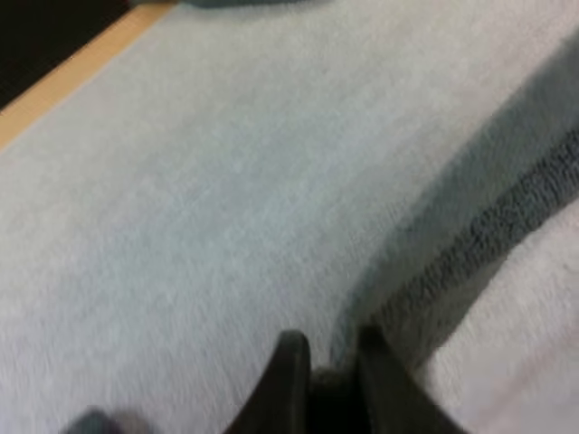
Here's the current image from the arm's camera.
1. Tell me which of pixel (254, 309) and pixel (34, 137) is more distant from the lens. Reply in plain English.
Pixel (34, 137) is the farther one.
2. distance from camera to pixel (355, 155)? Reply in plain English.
The depth is 469 mm.
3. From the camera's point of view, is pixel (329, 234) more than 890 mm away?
No
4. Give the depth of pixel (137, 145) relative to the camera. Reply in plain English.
That's 493 mm.
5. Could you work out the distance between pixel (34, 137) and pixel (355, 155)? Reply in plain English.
They're about 292 mm apart.
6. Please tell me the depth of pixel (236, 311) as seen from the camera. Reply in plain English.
I'd say 432 mm.
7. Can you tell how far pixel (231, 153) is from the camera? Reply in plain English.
Looks like 481 mm.
